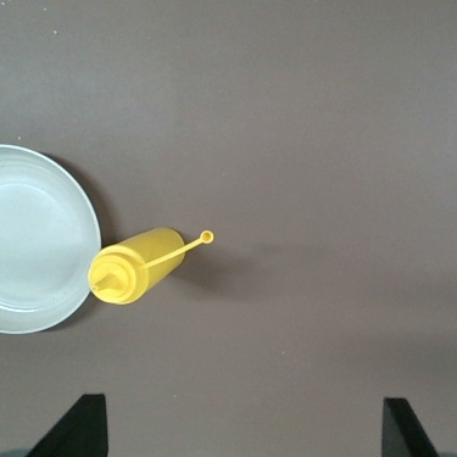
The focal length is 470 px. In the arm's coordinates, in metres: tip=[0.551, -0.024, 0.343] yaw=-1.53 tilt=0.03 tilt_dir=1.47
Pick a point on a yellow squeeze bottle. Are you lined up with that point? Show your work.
Yellow squeeze bottle: pixel (126, 269)
Spot straight below the gripper: (275, 256)
Offset right in the image: about -0.110 m
Offset up in the image: about 0.012 m, after correcting for the viewing angle (in raw pixels, the point is below the landing spot)
Image right, in the arm's axes = (cos(yaw), sin(yaw)) = (cos(-1.53), sin(-1.53)) = (0.041, -0.999)
Image up, in the arm's axes = (-sin(yaw), cos(yaw)) = (0.999, 0.041)
Move = offset right * image right + offset up * image up = -0.110 * (0.041, -0.999) + 0.012 * (0.999, 0.041) = (0.007, 0.110) m
Target = tip + move = (0.551, -0.024) + (0.007, 0.110) = (0.558, 0.086) m
Length of the move = sqrt(0.007^2 + 0.110^2) = 0.110 m
Lined up (within 0.02 m)? 0.110 >= 0.02, so no
